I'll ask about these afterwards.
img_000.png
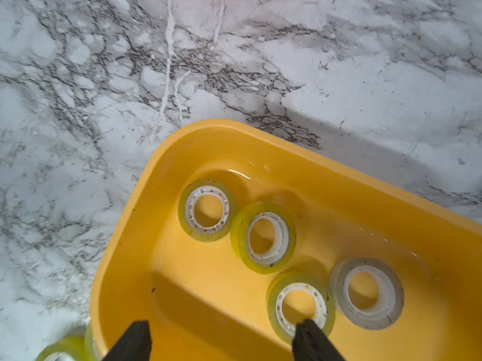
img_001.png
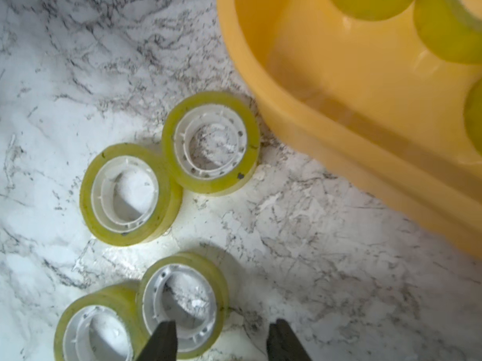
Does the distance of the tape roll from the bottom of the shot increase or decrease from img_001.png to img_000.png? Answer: Decrease.
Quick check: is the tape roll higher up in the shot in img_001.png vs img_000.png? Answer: Yes.
